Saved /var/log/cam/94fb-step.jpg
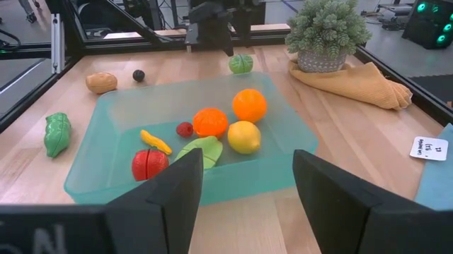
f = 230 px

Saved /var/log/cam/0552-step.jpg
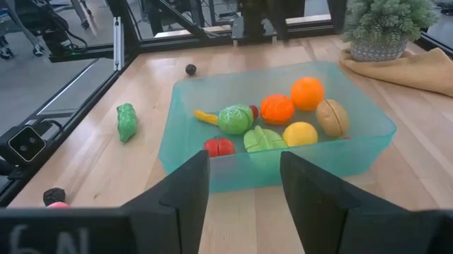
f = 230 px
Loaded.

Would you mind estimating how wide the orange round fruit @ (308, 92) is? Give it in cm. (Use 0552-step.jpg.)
4.9

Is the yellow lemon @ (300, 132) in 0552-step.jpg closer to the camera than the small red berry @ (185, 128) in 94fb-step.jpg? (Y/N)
Y

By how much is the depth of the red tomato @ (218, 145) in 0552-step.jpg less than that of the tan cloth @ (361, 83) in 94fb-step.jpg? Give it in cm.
13.0

